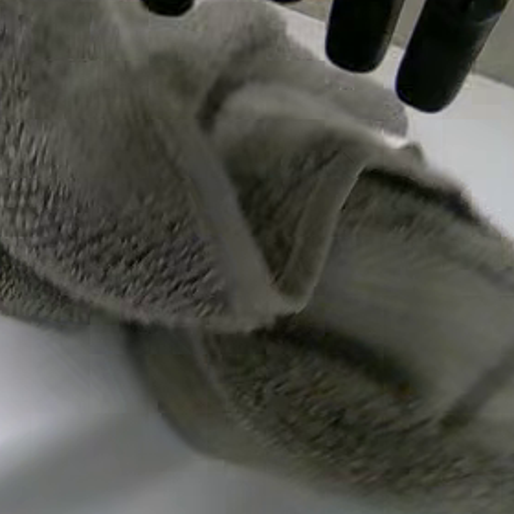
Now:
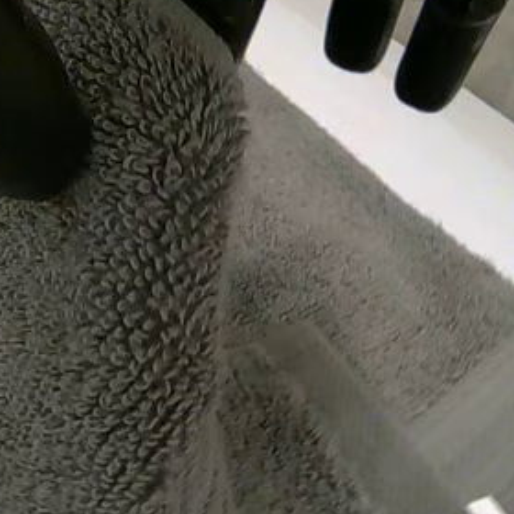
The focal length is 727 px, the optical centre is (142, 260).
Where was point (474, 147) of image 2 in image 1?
[463, 119]
